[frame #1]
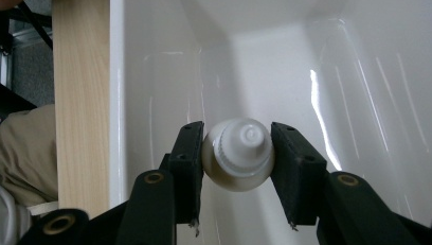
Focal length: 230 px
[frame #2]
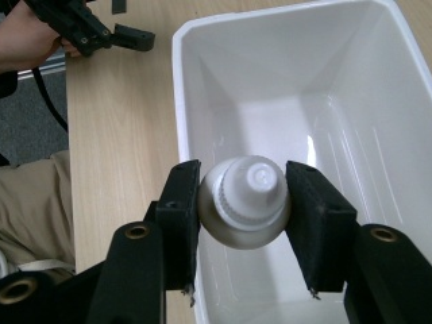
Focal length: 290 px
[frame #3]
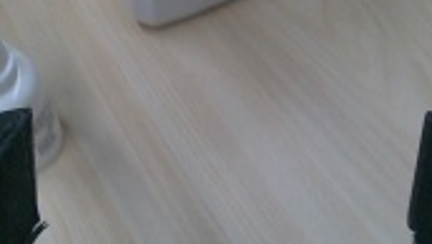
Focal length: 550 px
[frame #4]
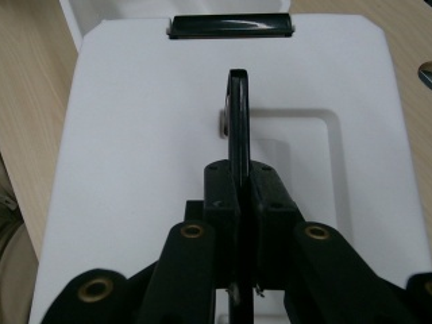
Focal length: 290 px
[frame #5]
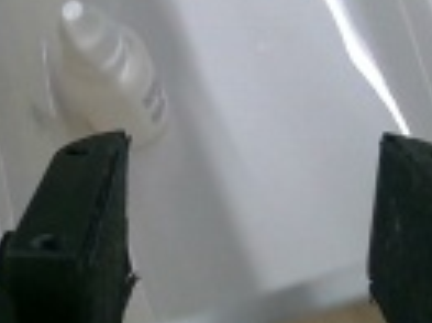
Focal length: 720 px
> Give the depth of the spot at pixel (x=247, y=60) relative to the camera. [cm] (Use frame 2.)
27.6 cm
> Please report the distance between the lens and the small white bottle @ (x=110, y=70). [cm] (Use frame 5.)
22.9 cm
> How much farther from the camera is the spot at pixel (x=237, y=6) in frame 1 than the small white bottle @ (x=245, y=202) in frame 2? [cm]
11.4 cm
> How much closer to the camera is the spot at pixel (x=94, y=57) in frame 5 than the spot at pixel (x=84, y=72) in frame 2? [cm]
16.8 cm
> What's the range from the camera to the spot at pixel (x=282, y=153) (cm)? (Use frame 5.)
28.3 cm
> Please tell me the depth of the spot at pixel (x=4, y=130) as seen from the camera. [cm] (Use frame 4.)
34.1 cm
